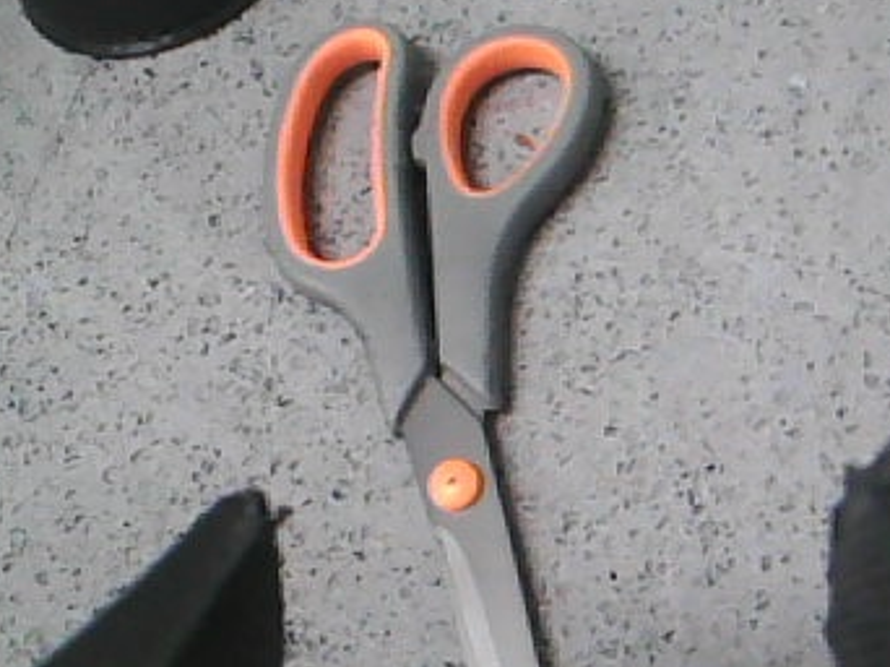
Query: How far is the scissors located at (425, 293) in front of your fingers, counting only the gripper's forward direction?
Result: 5.7 inches ahead.
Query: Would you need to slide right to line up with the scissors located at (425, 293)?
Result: No
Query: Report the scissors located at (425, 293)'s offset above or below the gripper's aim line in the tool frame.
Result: It's 1.4 inches down in the gripper's frame.
